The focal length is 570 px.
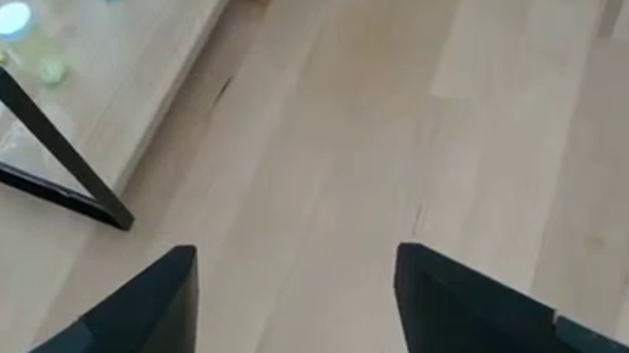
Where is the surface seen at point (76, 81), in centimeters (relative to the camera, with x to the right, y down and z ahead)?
(-17.0, -6.8, 38.8)

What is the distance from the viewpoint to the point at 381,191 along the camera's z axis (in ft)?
1.27

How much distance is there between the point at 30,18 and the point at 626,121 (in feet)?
1.28

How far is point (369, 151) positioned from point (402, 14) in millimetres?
122

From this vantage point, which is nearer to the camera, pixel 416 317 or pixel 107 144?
pixel 416 317

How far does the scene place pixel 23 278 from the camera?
37.4 centimetres

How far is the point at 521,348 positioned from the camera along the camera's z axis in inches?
2.88

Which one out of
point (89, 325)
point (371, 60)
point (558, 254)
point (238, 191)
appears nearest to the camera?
point (89, 325)

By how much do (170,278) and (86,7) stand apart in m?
0.39

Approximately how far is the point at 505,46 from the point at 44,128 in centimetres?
32.6

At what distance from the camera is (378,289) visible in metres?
0.36

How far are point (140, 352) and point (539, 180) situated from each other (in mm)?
360

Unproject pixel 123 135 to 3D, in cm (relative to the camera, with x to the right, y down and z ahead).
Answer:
(-12.8, -2.8, 36.6)

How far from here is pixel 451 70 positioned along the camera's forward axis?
425 mm

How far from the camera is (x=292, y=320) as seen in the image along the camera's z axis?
0.35 metres

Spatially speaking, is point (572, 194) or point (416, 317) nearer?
point (416, 317)

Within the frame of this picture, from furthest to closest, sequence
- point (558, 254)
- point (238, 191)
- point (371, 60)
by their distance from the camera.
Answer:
point (371, 60)
point (238, 191)
point (558, 254)

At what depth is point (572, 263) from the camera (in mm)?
361

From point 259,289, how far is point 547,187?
196 millimetres

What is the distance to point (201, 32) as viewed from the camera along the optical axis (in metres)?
0.40

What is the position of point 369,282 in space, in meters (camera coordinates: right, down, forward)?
(0.033, 0.066, 0.362)

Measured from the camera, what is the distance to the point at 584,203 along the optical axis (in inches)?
14.82

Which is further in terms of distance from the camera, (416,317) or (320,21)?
(320,21)
